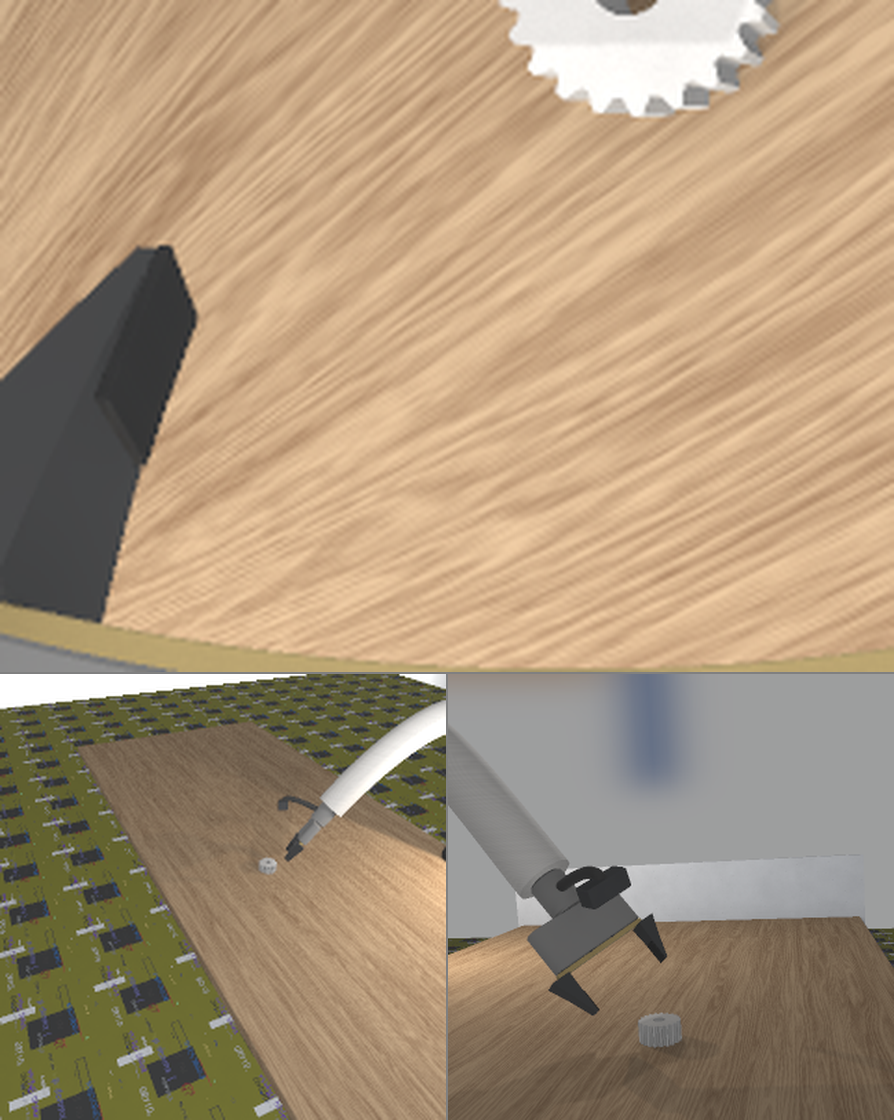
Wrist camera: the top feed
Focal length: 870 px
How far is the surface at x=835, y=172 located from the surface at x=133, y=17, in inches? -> Roughly 7.3 inches.
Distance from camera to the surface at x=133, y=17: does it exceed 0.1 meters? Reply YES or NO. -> YES.
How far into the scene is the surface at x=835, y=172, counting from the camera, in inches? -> Roughly 5.8 inches.
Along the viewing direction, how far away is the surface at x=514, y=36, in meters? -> Roughly 0.145 meters.
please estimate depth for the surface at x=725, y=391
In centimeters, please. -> Roughly 16.6 centimeters.
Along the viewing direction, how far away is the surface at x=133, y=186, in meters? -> Roughly 0.231 meters.
